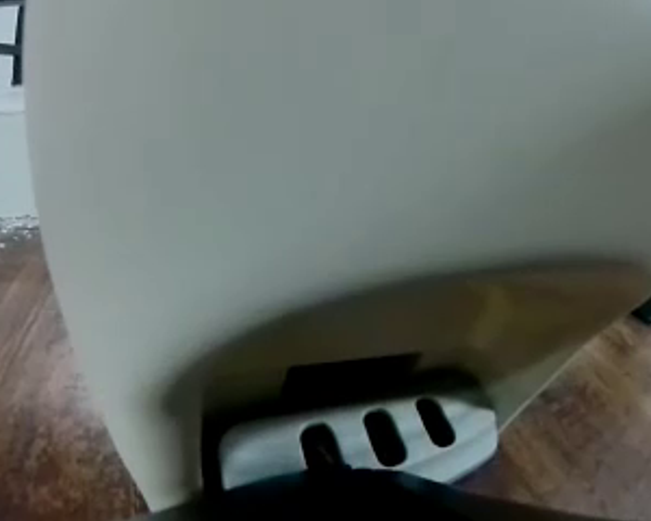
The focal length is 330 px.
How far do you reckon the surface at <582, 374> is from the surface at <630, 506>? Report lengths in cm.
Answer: roughly 13.2cm
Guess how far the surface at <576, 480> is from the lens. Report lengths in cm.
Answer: I'd estimate 13.9cm.
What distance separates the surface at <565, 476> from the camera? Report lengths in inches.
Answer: Roughly 5.6in.
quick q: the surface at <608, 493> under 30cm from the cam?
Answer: yep
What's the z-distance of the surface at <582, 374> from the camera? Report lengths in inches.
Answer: Roughly 9.2in from the viewpoint.
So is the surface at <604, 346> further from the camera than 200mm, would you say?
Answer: yep
